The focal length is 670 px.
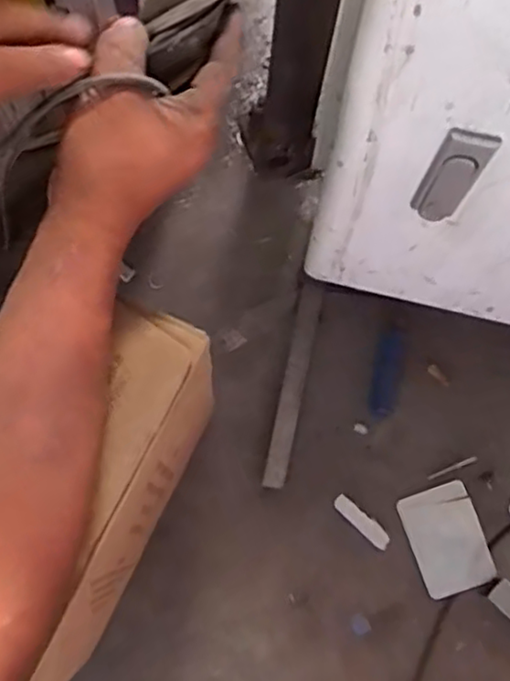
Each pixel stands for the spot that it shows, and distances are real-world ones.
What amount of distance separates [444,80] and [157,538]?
49.3 cm

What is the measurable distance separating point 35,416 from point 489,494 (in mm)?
497

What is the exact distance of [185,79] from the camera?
15.65 inches

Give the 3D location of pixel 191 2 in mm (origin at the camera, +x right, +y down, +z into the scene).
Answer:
(-36, -187, 387)

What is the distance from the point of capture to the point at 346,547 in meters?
0.638

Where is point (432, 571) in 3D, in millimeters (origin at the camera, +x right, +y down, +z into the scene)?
(170, 221, 630)

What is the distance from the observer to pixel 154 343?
1.339 ft

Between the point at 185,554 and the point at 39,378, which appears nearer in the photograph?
the point at 39,378

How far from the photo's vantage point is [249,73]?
2.583ft

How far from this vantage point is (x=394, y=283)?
56.4 centimetres

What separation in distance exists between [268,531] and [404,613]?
14.7 centimetres

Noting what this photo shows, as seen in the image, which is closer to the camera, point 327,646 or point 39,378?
point 39,378

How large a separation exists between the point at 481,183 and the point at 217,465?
14.69 inches

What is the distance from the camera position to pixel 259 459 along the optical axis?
65.3 centimetres

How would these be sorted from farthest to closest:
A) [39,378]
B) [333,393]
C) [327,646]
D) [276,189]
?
[276,189]
[333,393]
[327,646]
[39,378]

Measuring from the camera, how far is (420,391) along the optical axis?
68.7 cm

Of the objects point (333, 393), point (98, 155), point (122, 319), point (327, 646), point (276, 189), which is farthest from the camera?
point (276, 189)

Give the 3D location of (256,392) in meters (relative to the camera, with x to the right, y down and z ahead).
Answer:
(0.001, 0.052, 0.659)

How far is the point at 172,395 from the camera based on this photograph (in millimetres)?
402

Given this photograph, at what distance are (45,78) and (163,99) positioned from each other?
0.204 feet

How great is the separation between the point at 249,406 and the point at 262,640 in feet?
0.744

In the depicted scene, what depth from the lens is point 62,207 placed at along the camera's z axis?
0.366 metres

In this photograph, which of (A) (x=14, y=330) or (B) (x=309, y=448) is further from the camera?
(B) (x=309, y=448)
